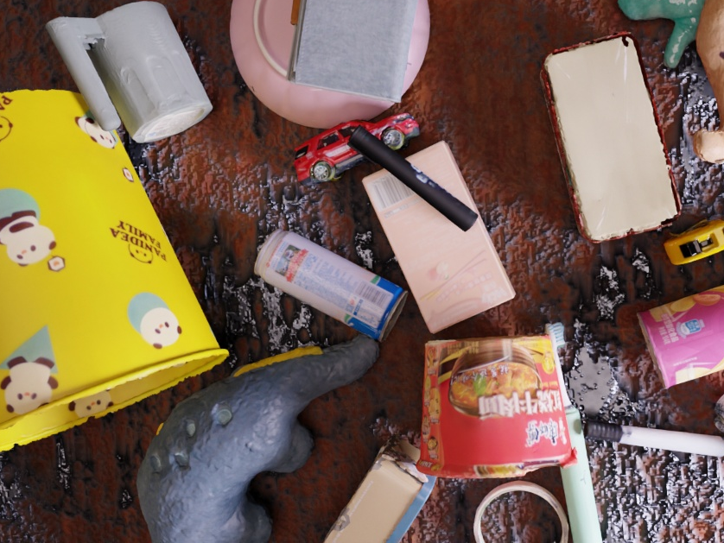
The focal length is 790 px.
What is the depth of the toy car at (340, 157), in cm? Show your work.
Edge pixels: (295, 172), (413, 117)
Real span across the view: about 11.8 cm
Span in the image = sqrt((413 - 295)^2 + (172 - 117)^2) = 130 px
Depth = focal length * real span / span in the image = 790 * 11.8 / 130 = 71.7 cm
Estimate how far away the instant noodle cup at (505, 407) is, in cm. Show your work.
Edge pixels: (422, 403), (568, 403)
Real span across the view: about 12.5 cm
Span in the image = 568 - 422 = 146 px
Depth = focal length * real span / span in the image = 790 * 12.5 / 146 = 67.6 cm
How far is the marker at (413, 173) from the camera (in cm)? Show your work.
Edge pixels: (352, 133), (474, 224)
Real span across the view: about 13.3 cm
Span in the image = sqrt((474 - 352)^2 + (224 - 133)^2) = 152 px
Depth = focal length * real span / span in the image = 790 * 13.3 / 152 = 69.1 cm
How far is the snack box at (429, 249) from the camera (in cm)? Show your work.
Edge pixels: (407, 157), (479, 313)
Real span across the view: about 15.8 cm
Span in the image = sqrt((479 - 407)^2 + (313 - 157)^2) = 172 px
Depth = focal length * real span / span in the image = 790 * 15.8 / 172 = 72.6 cm
